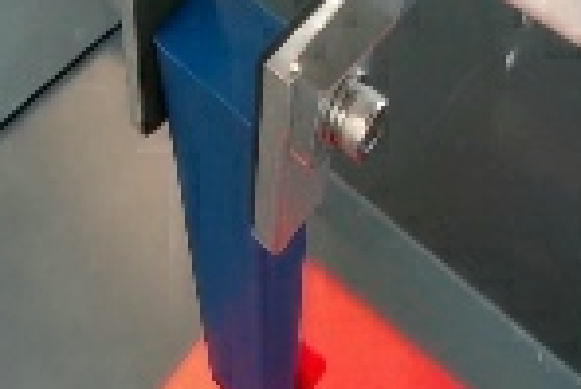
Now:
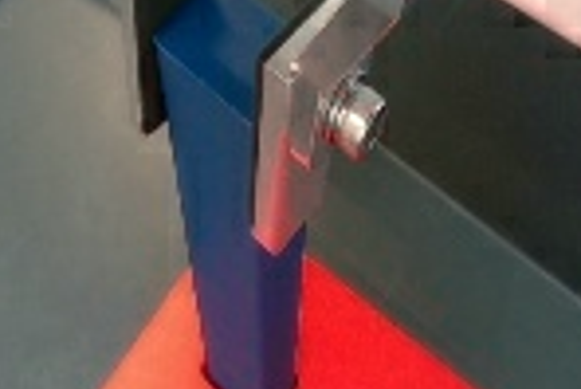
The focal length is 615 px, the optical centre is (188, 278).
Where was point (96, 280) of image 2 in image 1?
[160, 295]
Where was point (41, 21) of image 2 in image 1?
[111, 94]
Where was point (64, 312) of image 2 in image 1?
[135, 317]
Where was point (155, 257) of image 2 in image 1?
hidden
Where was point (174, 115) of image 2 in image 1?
on the gripper
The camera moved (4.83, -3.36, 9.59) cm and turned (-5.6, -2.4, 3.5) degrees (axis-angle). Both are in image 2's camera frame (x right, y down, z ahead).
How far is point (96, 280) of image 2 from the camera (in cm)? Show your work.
Match in image 1: (160, 295)
Lens distortion: small
With the camera's turn undone = (160, 295) rotated by (5.6, 2.4, -3.5) degrees = (185, 236)
Shift in x = 185 - 96 = 89 px
Pixels from centre = 185 - 188 = -3 px
Depth = (focal length · move right - pixels from centre · move ahead) / shift = (615 · 4.83 - (-3) · 9.59) / 89 = (2970.45 - (-28.77)) / 89 = 2999.22 / 89 = 33.7 cm
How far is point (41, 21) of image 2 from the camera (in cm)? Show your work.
Match in image 1: (111, 94)
Lens distortion: small, but non-square pixels can throw off triangulation
Estimated depth ≈ 42.1 cm
